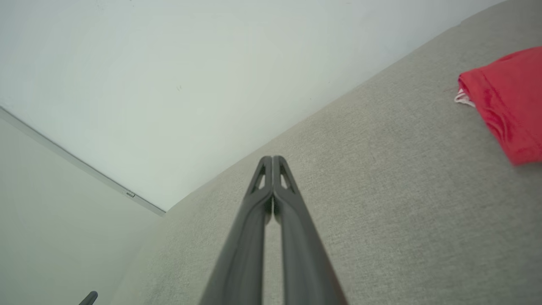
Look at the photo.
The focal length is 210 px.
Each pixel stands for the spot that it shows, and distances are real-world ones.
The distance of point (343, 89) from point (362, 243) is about 510 millimetres.
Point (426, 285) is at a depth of 148 millimetres.
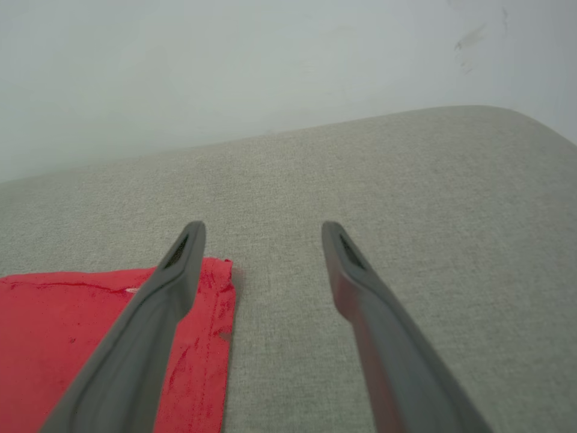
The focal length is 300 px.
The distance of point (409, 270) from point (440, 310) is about 31 millimetres.
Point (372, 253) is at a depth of 219 millimetres.
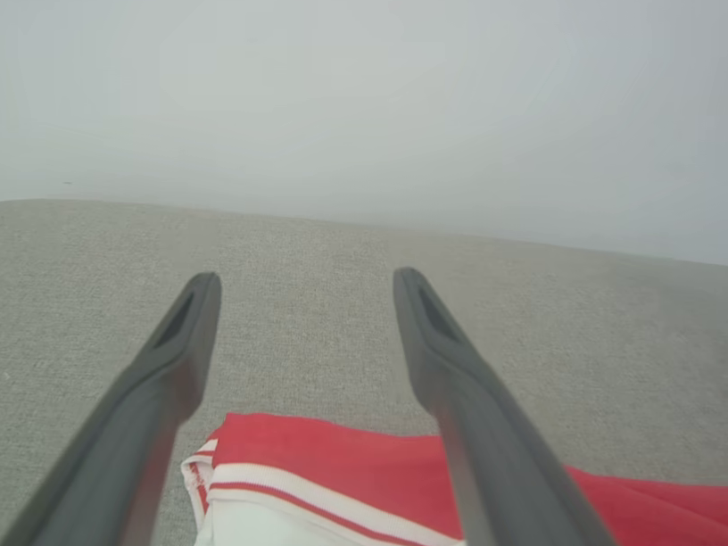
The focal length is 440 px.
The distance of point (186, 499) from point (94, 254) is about 242 millimetres.
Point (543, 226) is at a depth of 729 millimetres.
